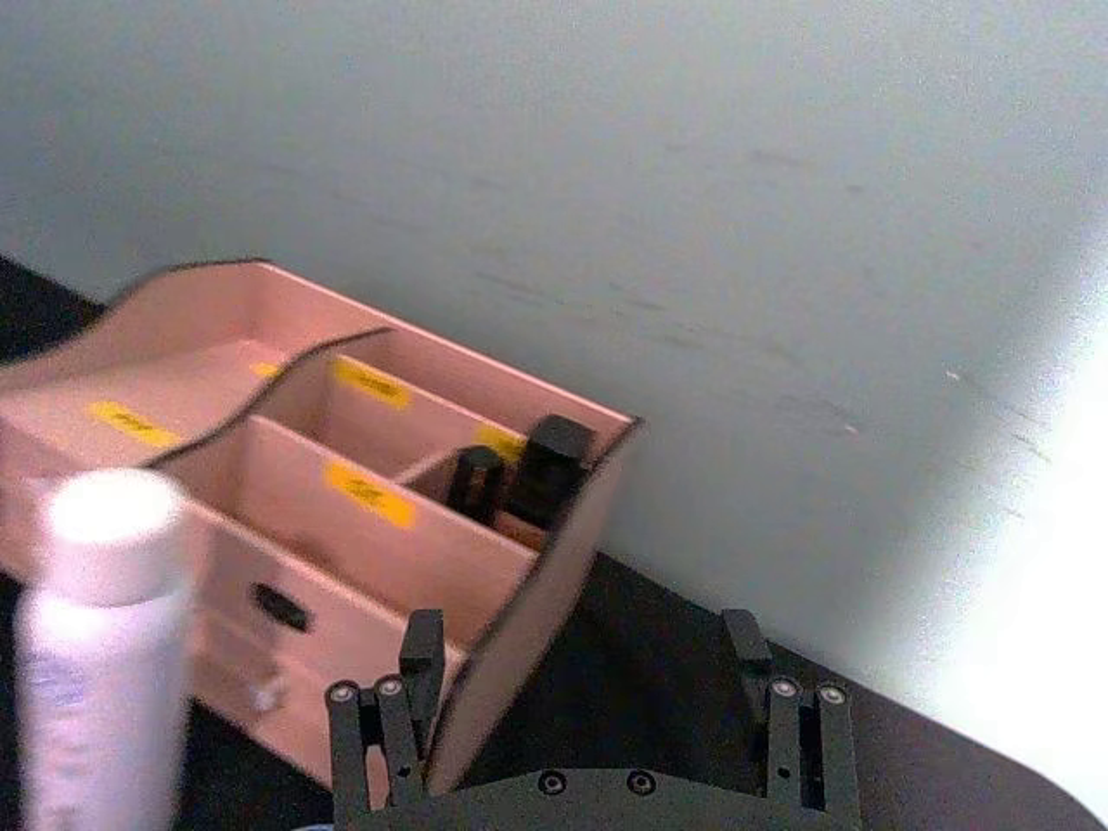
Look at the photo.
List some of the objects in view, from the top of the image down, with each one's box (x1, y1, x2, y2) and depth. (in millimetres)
- pink desk organizer: [0, 261, 639, 791], 389 mm
- white bottle: [16, 469, 192, 831], 191 mm

